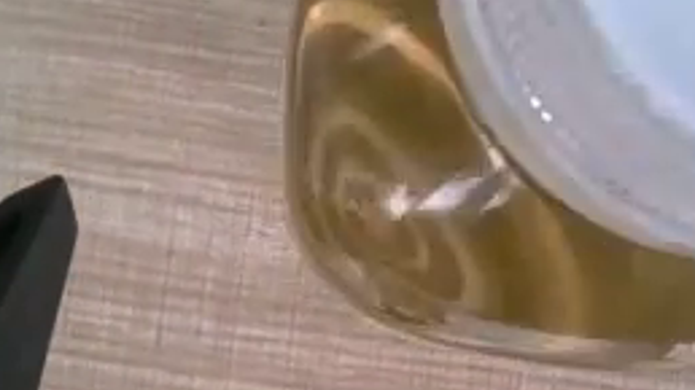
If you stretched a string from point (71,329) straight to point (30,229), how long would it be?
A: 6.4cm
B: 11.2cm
B
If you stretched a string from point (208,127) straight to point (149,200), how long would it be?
2.3cm
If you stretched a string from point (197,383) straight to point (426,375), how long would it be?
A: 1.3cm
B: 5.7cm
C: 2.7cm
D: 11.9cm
B
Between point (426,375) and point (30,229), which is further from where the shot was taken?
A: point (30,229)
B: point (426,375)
B
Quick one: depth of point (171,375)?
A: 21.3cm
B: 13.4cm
A
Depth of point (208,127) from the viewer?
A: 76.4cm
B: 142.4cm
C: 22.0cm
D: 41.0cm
C
